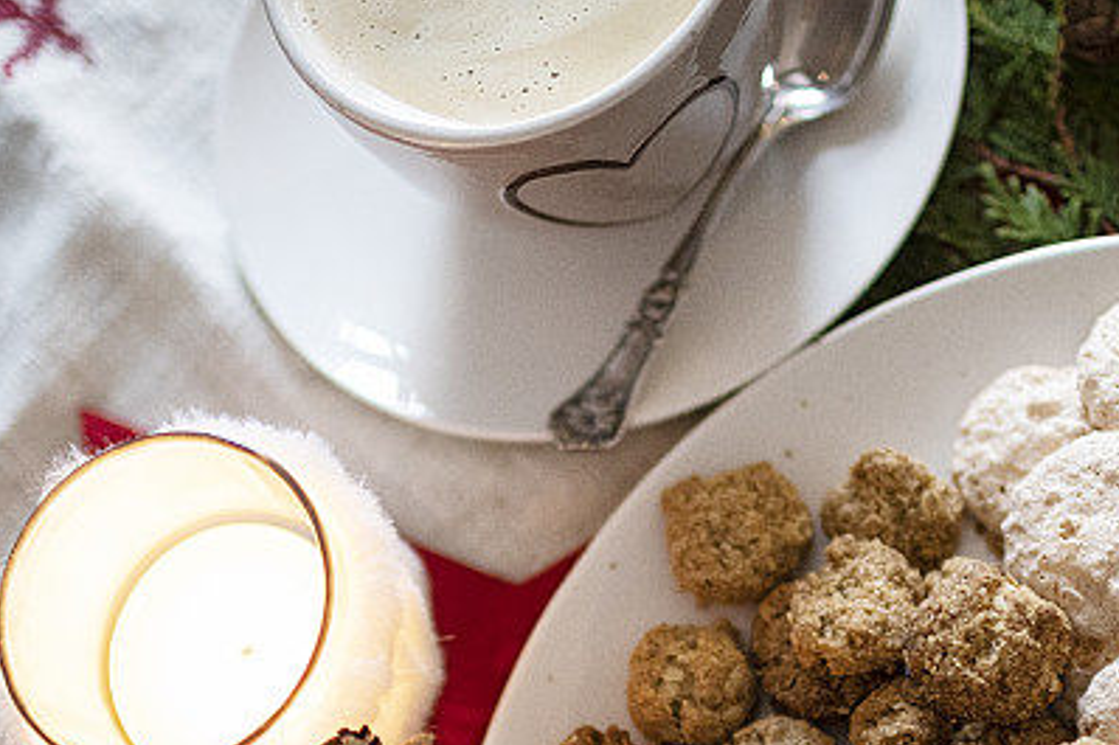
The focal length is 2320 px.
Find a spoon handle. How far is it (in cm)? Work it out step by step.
Position in the image: (648, 321)
Edges: (572, 451), (766, 119)
Apparent size = sqrt((766 - 572)^2 + (451 - 119)^2) = 385 px
True size: about 8.1 cm
Depth = focal length * true size / apparent size = 2320 * 8.1 / 385 = 48.8 cm
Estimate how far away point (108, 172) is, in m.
0.542
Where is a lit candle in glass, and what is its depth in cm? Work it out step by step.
Position in the image: (206, 631)
Edges: (9, 709), (409, 552)
Apparent size = sqrt((409 - 9)^2 + (709 - 552)^2) = 430 px
True size: about 8.8 cm
Depth = focal length * true size / apparent size = 2320 * 8.8 / 430 = 47.5 cm
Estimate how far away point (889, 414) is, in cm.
49.2
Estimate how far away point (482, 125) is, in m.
0.451
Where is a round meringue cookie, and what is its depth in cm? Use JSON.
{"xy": [1106, 529], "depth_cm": 45.5}
